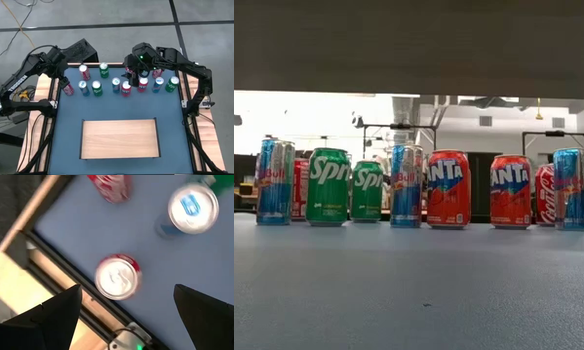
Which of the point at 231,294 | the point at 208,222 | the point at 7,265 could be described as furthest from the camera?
the point at 7,265

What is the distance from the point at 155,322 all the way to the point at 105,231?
0.215 metres

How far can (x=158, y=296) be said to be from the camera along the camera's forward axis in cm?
32.3

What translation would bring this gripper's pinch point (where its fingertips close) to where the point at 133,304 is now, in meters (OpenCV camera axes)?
(0.026, 0.068, 0.220)

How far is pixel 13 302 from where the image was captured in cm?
35.7

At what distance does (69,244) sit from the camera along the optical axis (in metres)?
0.335

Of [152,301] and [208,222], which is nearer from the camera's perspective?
[208,222]

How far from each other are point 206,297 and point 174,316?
10.47 inches

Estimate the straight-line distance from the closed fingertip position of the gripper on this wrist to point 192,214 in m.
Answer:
0.131

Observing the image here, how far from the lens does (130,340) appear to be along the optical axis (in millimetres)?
307

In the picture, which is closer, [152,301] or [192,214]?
[192,214]

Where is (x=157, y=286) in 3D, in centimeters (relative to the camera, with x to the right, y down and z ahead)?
(8.2, 4.8, 32.2)

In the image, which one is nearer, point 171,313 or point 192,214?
point 192,214

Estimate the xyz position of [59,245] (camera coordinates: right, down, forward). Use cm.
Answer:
(-12.4, -3.6, 33.8)

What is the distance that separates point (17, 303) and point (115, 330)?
0.233 metres

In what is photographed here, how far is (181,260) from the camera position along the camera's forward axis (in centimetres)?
31.4

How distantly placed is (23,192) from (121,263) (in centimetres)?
62.7

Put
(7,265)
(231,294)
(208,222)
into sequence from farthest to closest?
(7,265) → (231,294) → (208,222)

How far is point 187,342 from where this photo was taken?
12.70 inches

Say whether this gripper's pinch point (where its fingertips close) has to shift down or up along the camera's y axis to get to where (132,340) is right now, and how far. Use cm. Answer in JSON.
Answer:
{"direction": "down", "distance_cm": 13.3}

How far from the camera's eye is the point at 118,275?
21.4 cm

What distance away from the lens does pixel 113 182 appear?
229 millimetres

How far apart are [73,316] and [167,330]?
0.955 feet

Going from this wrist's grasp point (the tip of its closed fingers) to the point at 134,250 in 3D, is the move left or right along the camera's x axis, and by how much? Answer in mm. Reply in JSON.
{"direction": "right", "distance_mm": 28}

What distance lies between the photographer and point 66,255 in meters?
0.338

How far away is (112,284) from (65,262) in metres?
0.155

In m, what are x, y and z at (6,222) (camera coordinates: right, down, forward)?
(-0.454, -0.166, 0.634)
